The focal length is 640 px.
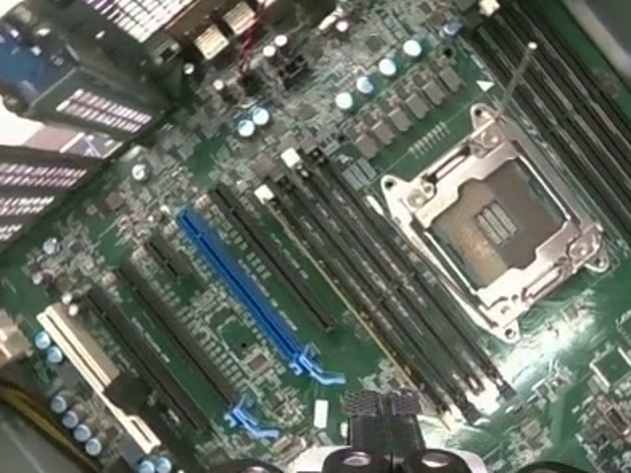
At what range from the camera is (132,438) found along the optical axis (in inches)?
12.83

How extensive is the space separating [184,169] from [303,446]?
0.151m

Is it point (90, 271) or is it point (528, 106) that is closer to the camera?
point (528, 106)

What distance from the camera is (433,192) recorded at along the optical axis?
12.11 inches

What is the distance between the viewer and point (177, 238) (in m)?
0.320

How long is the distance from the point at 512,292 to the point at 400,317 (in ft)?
0.185

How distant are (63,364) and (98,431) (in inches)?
1.54

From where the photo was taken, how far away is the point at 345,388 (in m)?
0.320

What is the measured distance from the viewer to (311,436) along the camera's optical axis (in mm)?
322

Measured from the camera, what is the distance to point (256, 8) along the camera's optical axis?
290mm

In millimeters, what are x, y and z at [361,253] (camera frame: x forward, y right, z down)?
(312, 23, 8)

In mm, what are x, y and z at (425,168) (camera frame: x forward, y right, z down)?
(309, 54, -34)

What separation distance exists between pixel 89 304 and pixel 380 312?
0.143 metres

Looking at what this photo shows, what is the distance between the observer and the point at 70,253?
1.062 ft

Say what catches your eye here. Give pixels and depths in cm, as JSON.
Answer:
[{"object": "empty socket", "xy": [493, 224], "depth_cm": 30.8}]

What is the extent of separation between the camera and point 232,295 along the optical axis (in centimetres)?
31.9

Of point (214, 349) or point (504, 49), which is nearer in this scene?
point (504, 49)
